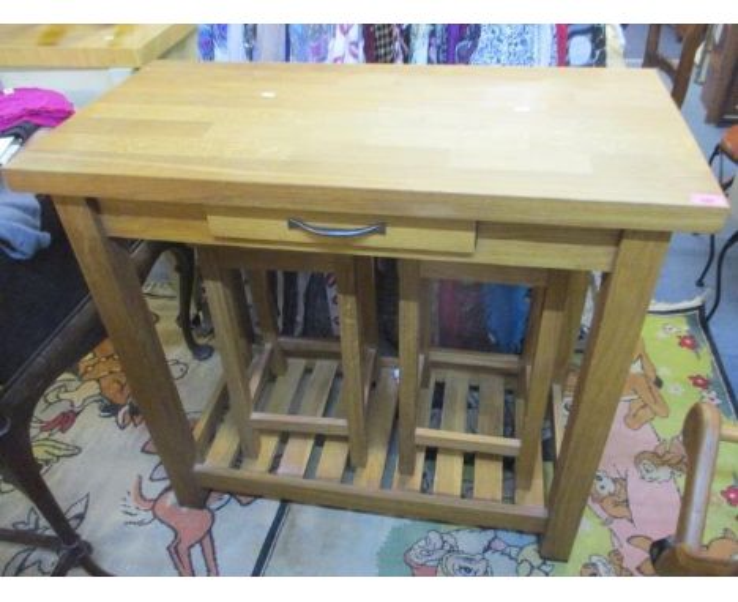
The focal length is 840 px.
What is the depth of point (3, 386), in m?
1.36
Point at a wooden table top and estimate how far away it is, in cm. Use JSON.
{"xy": [391, 144], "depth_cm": 122.9}
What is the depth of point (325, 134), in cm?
125.8
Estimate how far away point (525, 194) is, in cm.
111.6
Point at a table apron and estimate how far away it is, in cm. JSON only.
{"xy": [376, 246], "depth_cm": 121.7}
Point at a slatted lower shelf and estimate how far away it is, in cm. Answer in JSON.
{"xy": [379, 478], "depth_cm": 171.1}
